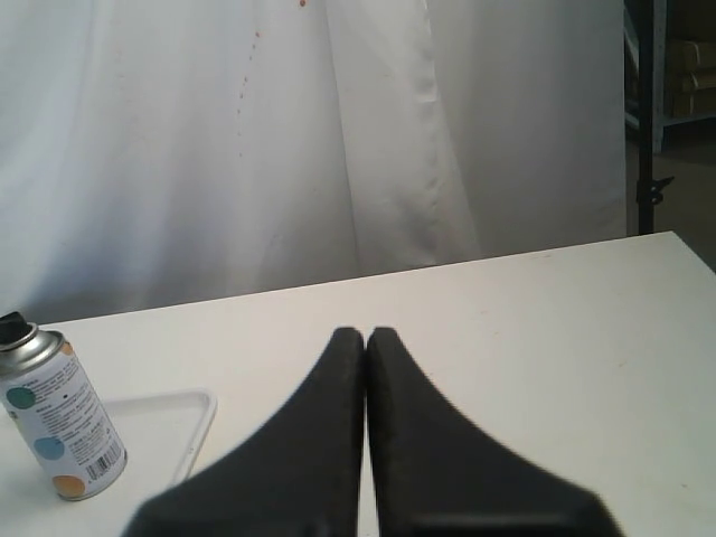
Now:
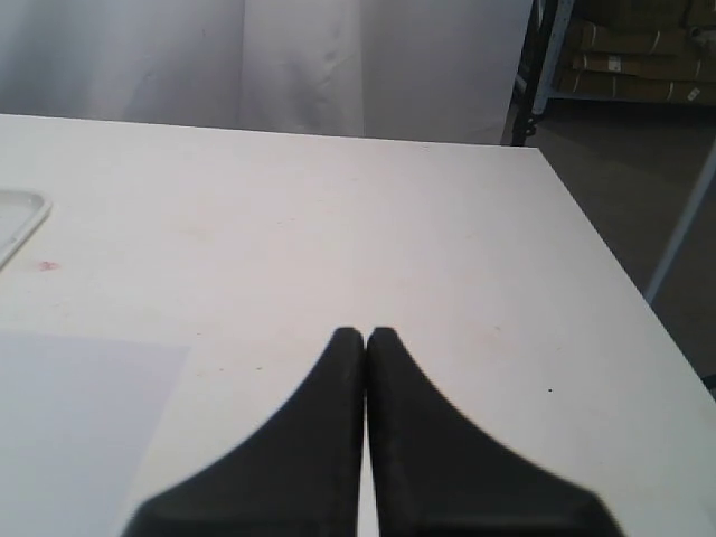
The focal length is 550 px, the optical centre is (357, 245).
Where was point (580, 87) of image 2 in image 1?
[697, 108]
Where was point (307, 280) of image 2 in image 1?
hidden
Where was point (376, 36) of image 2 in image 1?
[472, 154]
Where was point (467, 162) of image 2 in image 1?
[596, 267]
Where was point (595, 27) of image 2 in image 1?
[696, 45]
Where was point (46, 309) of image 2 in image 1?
hidden
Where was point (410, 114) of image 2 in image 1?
[521, 215]
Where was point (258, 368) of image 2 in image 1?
out of view
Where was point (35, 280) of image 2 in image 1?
hidden
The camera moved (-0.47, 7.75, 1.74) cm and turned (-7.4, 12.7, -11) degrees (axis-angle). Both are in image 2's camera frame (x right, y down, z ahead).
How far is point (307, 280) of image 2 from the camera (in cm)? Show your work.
Same point in image 1: hidden, so can't triangulate
Depth ≈ 43.5 cm
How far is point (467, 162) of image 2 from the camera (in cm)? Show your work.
Same point in image 1: (596, 267)
Lens distortion: small
With the camera's turn undone = (596, 267) rotated by (7.4, -12.7, 11) degrees = (461, 228)
Parallax in y = 228 - 162 = 66 px
Pixels from centre = 228 - 245 = -17 px
Depth = (focal length · move down - pixels from centre · move ahead) / parallax = (550 · 7.75 - (-17) · 1.74) / 66 = (4262.5 - (-29.58)) / 66 = 4292.08 / 66 = 65.0 cm
